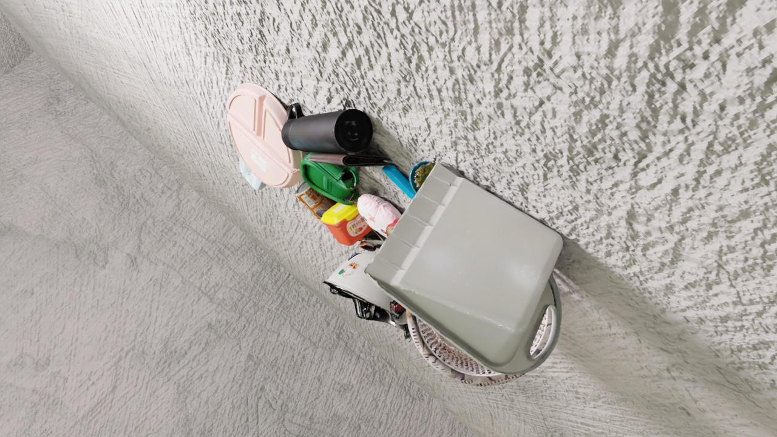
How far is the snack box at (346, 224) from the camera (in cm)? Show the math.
Edges: (333, 205), (361, 239)
True size across the line of sight ≈ 9.6 cm
Apparent size = √((361 - 333)² + (239 - 205)²) = 44 px
Focal length ≈ 560 px
Depth = focal length × true size / apparent size = 560 × 9.6 / 44 = 122.2 cm
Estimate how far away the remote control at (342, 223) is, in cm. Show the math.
Edges: (335, 203), (360, 239)
True size across the line of sight ≈ 10.1 cm
Apparent size = √((360 - 335)² + (239 - 203)²) = 44 px
Depth = focal length × true size / apparent size = 560 × 10.1 / 44 = 128.5 cm
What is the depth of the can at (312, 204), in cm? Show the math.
Edges: (297, 187), (326, 211)
True size across the line of sight ≈ 8.9 cm
Apparent size = √((326 - 297)² + (211 - 187)²) = 38 px
Depth = focal length × true size / apparent size = 560 × 8.9 / 38 = 131.2 cm
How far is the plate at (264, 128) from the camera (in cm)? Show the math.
Edges: (245, 83), (281, 188)
True size across the line of sight ≈ 22.7 cm
Apparent size = √((281 - 245)² + (188 - 83)²) = 111 px
Depth = focal length × true size / apparent size = 560 × 22.7 / 111 = 114.5 cm
